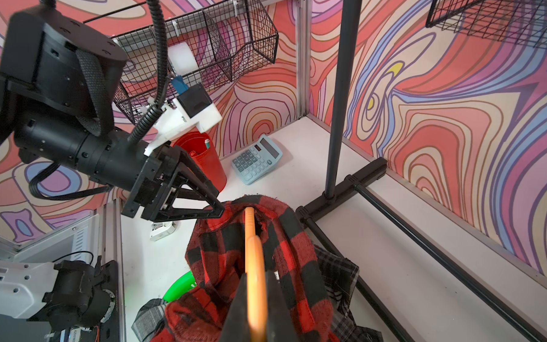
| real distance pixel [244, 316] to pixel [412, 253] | 50.2 cm |
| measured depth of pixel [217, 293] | 16.0 cm |
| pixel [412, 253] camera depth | 45.0 cm |
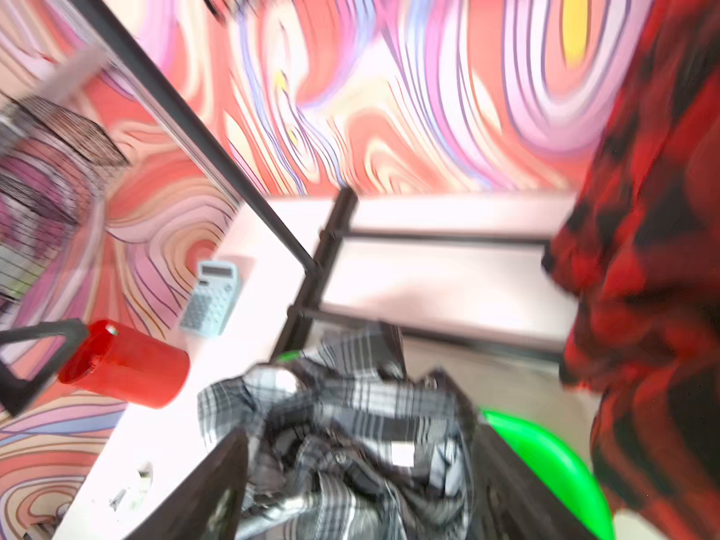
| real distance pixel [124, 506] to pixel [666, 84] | 75.3 cm |
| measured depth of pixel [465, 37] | 40.4 cm |
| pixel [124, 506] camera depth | 46.5 cm |
